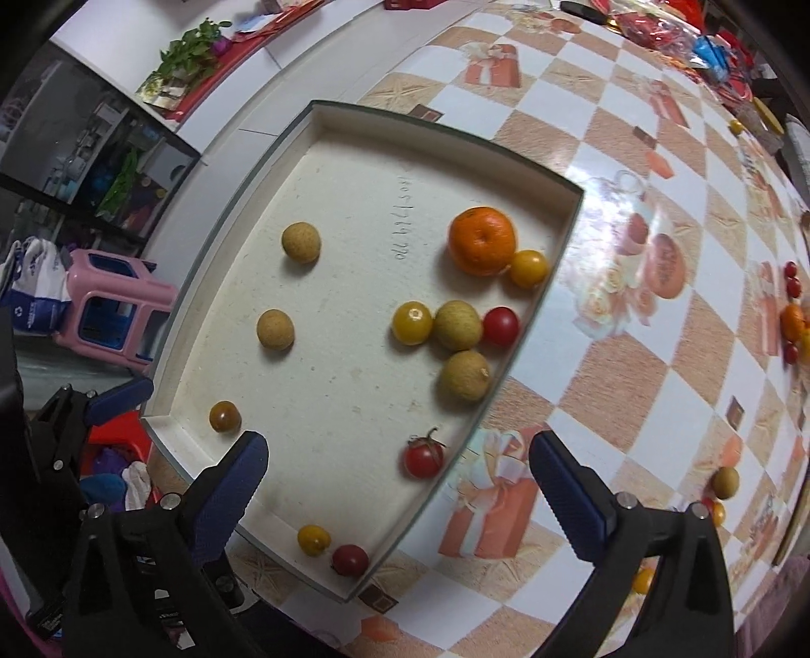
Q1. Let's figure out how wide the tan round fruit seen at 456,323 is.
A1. 2.5 cm

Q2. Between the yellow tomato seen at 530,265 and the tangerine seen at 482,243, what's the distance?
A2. 3.2 cm

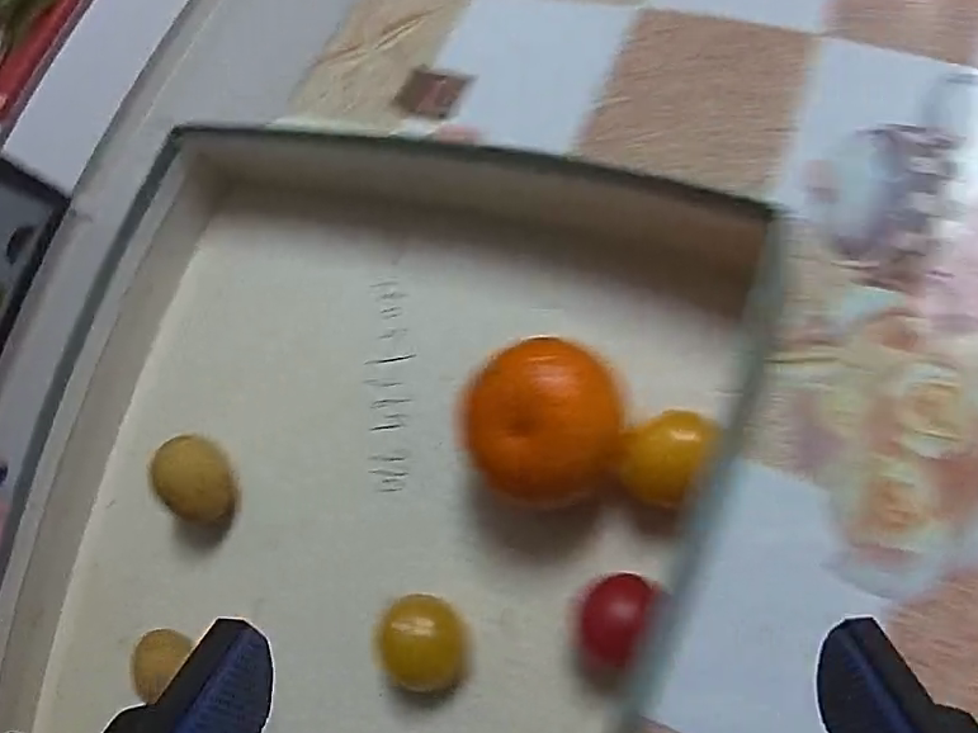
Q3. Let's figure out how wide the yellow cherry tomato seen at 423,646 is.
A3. 2.2 cm

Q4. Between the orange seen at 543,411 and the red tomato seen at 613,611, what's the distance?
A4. 4.6 cm

